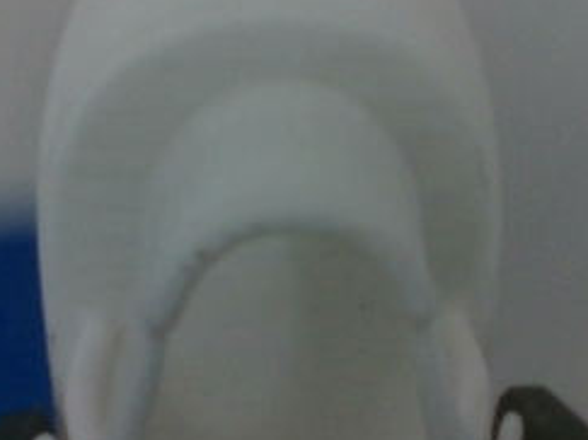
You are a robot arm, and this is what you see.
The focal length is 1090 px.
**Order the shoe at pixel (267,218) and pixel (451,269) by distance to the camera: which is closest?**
shoe at pixel (267,218)

